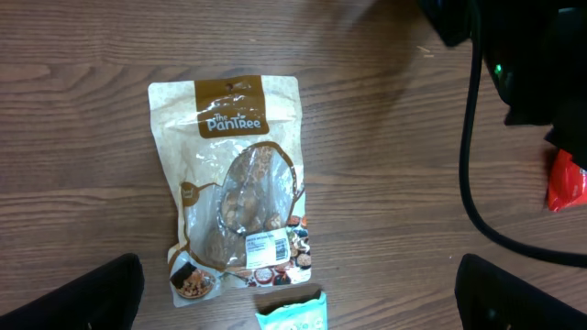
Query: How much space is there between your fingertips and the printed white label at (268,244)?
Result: 22.7 cm
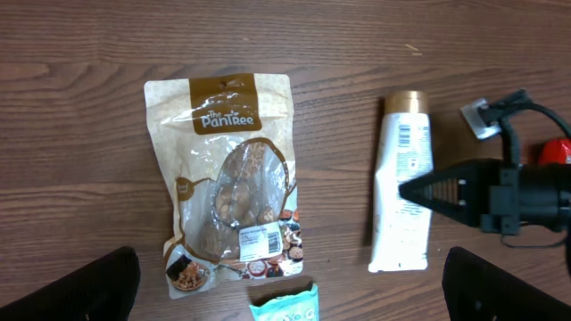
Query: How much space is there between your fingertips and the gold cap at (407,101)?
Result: 29.5 cm
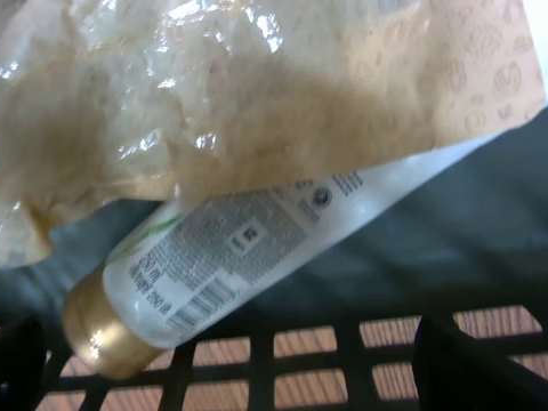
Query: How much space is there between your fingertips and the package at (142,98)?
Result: 7.9 cm
